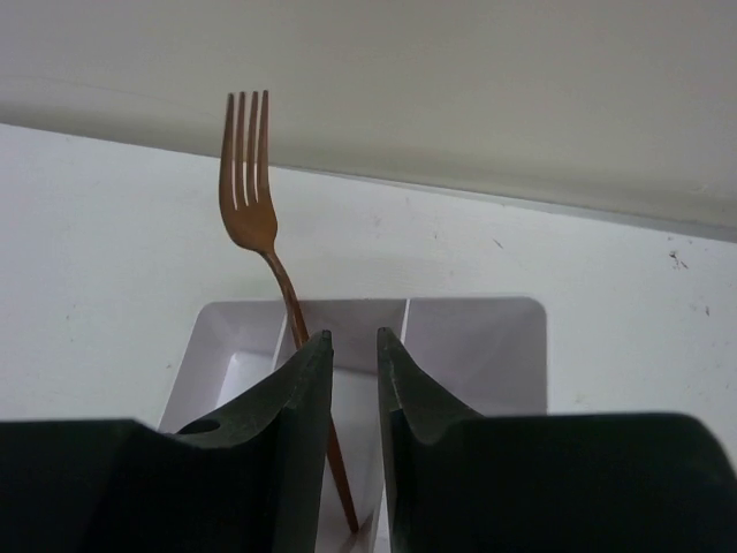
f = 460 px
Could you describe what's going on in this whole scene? A brown fork leans in the middle section of a white divided container, with its tines pointing up. The container sits on a white surface with a few dark marks, in front of a plain pale backdrop. Two black gripper fingers reach in from the bottom of the view.
Does the brown fork seen at [248, 196] appear on the left or right relative to the tool tip? left
my fingertips and the white three-compartment container seen at [484, 346]: how far apart? Answer in cm. A rough figure will do. Digits only. 7
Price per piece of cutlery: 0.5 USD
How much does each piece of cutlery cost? 0.5 USD
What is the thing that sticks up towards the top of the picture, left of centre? A brown fork
how far till the fingertips are even with the brown fork seen at [248, 196]
Answer in cm. A rough figure will do. Digits only. 6
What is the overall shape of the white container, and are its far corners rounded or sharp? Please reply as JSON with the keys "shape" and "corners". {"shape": "rectangular", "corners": "rounded"}
